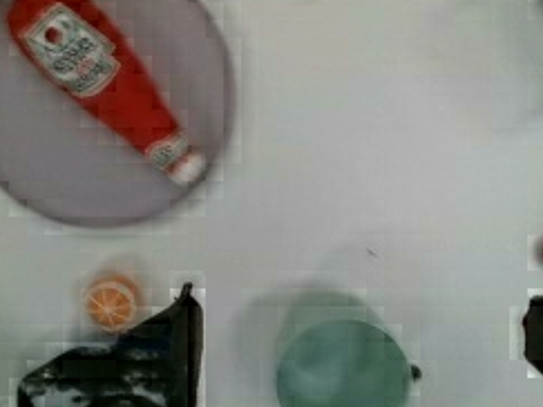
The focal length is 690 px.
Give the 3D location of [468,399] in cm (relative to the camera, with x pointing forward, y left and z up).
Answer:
(60.3, -16.6, -16.6)

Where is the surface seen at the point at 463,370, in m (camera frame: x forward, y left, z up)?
(0.604, -0.163, -0.142)

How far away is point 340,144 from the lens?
59.6 centimetres

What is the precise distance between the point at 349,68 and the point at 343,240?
0.486ft

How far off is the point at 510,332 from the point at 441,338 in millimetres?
60

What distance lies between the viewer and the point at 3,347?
57.3cm

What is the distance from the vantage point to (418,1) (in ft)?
1.977

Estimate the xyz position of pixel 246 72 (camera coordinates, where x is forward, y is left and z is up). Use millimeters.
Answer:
(589, 21, 112)

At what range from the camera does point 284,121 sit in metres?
0.592

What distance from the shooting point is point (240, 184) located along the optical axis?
58.9 centimetres

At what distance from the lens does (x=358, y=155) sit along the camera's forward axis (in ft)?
1.961

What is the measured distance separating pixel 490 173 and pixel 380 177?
9.4cm

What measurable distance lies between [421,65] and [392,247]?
158 mm

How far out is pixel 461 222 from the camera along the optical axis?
0.605m

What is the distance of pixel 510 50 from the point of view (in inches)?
23.99

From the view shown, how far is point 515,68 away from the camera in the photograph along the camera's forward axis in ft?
2.000

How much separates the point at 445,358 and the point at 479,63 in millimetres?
255
